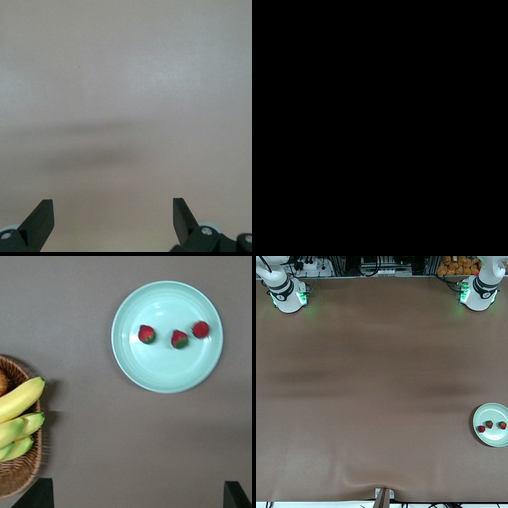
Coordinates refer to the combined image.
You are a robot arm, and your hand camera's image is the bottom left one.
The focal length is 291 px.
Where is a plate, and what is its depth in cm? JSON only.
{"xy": [165, 368], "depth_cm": 54.5}
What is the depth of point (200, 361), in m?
0.537
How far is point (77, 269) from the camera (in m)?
0.534
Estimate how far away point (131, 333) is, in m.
0.538
